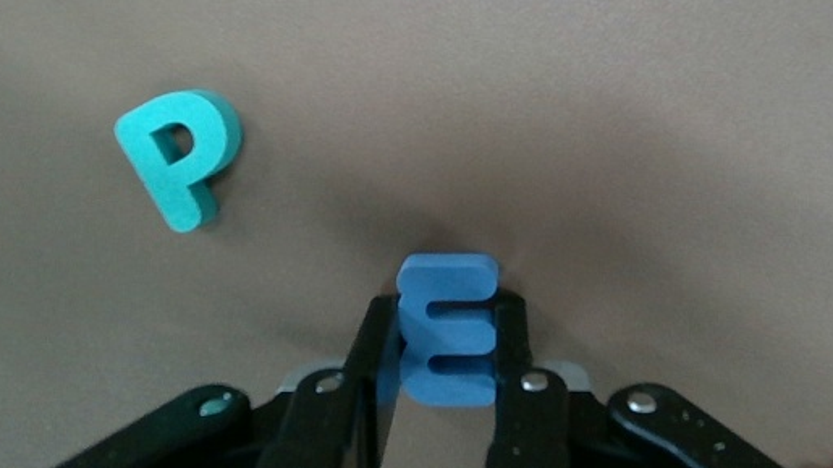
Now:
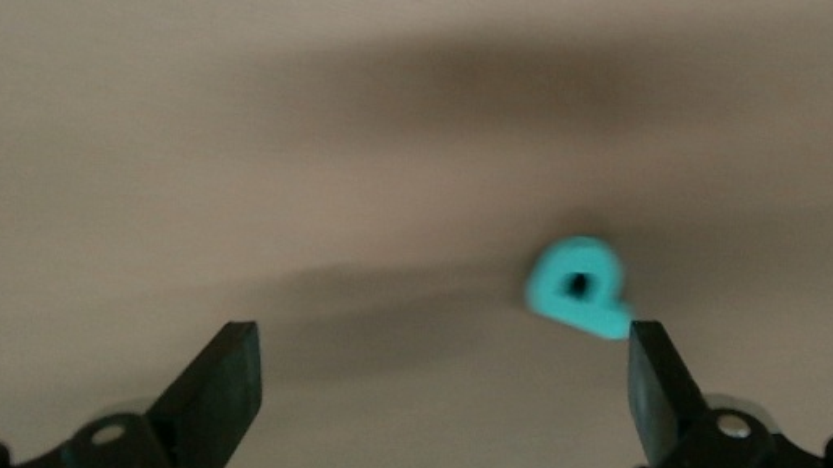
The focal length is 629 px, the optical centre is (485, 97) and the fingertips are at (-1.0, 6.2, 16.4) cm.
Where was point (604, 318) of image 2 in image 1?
[179, 196]
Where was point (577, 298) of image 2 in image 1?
[163, 150]
